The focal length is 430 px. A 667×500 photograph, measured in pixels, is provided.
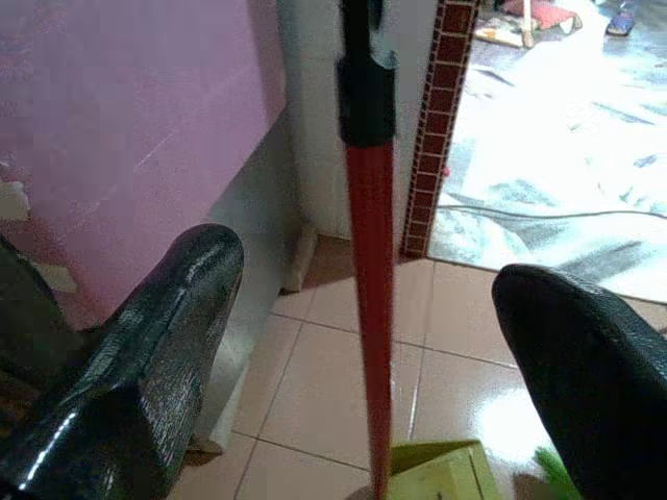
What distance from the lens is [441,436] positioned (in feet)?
2.733

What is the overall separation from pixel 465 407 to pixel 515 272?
0.873 m

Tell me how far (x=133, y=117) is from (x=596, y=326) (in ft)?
1.510

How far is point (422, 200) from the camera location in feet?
3.376

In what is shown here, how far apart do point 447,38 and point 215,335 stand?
82.4 centimetres

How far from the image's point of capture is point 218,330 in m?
0.088

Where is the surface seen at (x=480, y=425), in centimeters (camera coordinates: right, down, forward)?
(28.7, 35.6, 84.8)

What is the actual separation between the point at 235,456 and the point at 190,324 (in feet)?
2.820

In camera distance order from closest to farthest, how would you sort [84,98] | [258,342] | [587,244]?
[84,98]
[258,342]
[587,244]

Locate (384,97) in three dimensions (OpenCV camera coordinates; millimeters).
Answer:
(16, -52, 147)

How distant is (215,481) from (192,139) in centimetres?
63.0

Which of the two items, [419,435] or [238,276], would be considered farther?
[419,435]

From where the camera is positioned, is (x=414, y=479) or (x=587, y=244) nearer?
(x=414, y=479)

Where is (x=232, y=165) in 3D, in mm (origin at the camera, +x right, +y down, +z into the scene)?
(-159, -126, 648)

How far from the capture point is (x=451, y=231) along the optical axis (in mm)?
1233

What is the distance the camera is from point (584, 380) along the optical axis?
7.1 cm

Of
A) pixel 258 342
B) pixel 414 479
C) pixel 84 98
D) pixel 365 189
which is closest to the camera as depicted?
pixel 365 189

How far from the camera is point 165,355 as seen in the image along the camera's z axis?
6.3 cm

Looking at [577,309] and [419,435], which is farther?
[419,435]

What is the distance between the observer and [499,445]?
0.821m

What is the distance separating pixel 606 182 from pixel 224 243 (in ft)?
5.262

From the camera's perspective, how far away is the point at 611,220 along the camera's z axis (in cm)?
126.8

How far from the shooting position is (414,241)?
3.707ft
